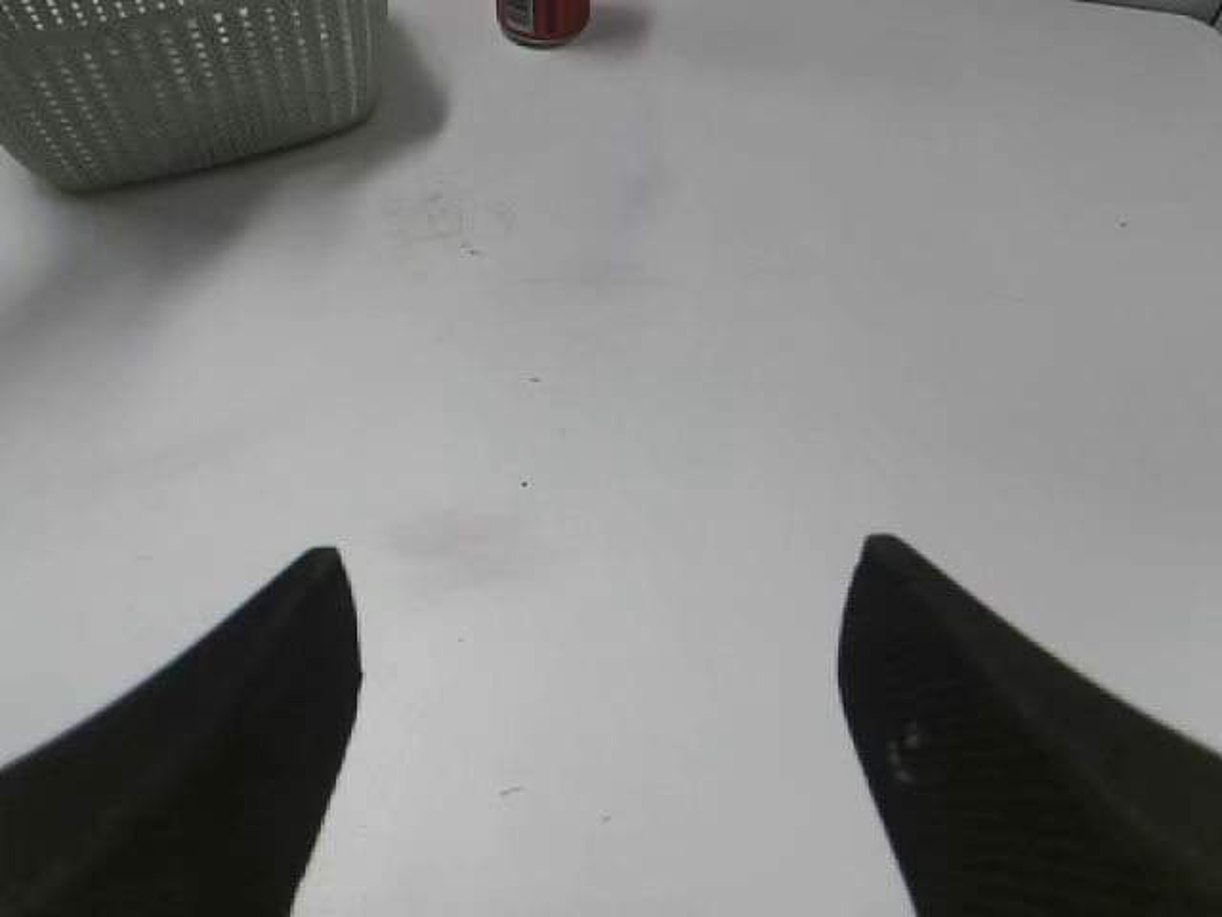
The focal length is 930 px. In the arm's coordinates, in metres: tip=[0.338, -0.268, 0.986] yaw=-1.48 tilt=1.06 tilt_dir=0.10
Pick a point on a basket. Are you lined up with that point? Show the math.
Basket: at (193, 85)
Where the gripper would land if it went straight down: (610, 902)
Gap right in the picture ~ -0.177 m
Gap up in the picture ~ 0.321 m
Picture right, in the arm's axes = (cos(yaw), sin(yaw)) = (cos(-1.48), sin(-1.48)) = (0.091, -0.996)
Picture up, in the arm's axes = (-sin(yaw), cos(yaw)) = (0.996, 0.091)
Move = gap right * picture right + gap up * picture up = -0.177 * (0.091, -0.996) + 0.321 * (0.996, 0.091) = (0.304, 0.206) m
New position = tip + move = (0.338, -0.268) + (0.304, 0.206) = (0.642, -0.062) m
Distance to move = sqrt(0.304**2 + 0.206**2) = 0.367 m
Lined up (within 0.02 m)? 0.367 >= 0.02, so no
